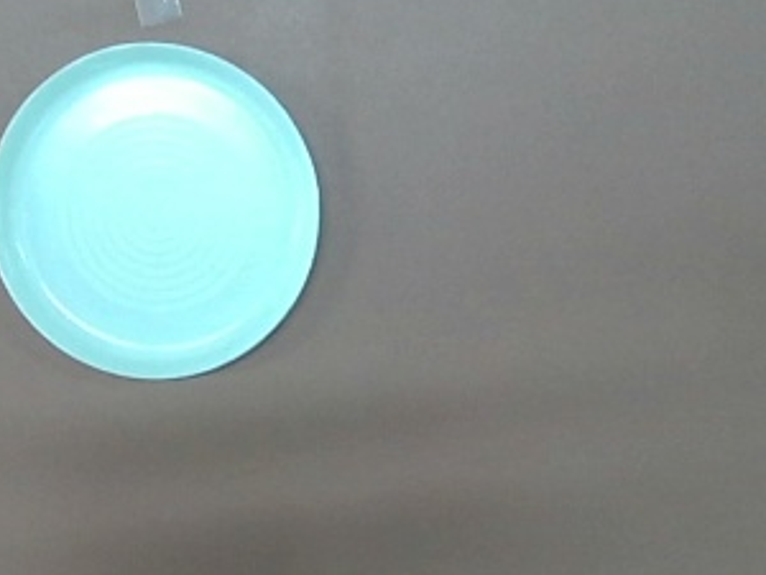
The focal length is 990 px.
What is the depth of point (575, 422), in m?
0.572
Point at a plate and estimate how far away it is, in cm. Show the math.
Pixel: (151, 198)
Edge pixels: (153, 44), (153, 376)
Size in the image = 376 − 44 = 332 px
Real size ≈ 18.4 cm
Distance = focal length × real size ÷ size in the image = 990 × 18.4 ÷ 332 = 54.9 cm
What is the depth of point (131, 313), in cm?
56.8
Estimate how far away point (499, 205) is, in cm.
55.3
